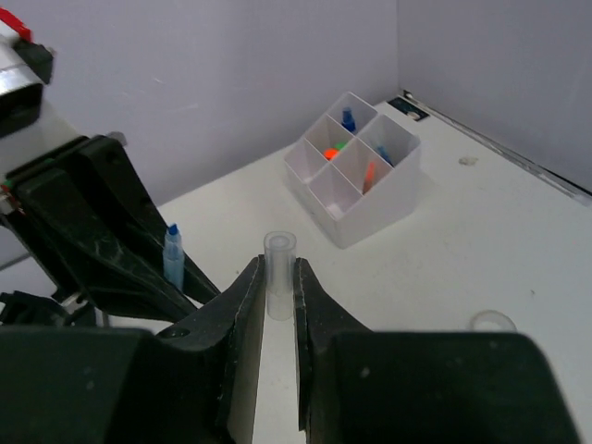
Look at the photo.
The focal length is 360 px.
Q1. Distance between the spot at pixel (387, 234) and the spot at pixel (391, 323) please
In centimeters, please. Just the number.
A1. 14.9

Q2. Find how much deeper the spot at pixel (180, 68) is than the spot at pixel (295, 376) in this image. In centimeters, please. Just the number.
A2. 18.6

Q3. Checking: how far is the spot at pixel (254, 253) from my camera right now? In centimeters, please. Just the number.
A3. 59.2

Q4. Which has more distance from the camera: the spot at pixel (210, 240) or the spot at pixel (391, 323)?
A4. spot at pixel (210, 240)

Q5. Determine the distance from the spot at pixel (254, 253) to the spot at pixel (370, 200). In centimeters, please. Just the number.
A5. 20.8

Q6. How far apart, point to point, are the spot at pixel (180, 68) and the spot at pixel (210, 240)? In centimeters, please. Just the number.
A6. 30.6

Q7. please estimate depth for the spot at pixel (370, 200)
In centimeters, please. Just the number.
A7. 50.6

